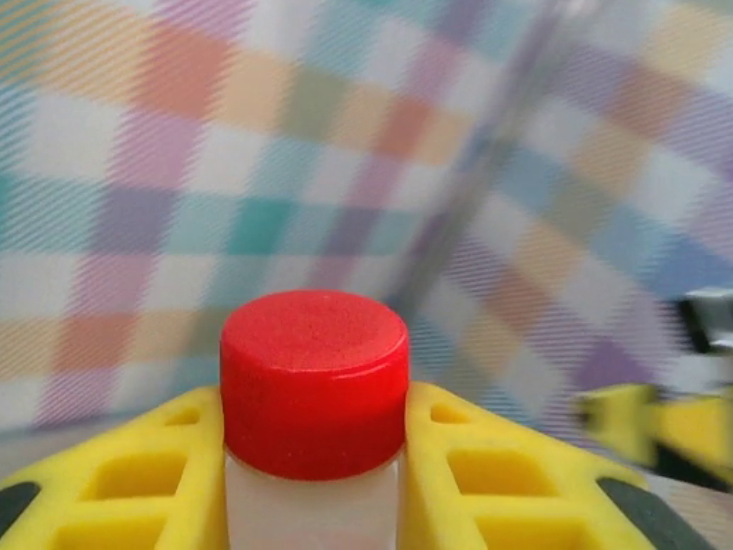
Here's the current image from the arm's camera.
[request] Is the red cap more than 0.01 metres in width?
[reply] Yes
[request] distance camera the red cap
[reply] About 0.078 metres
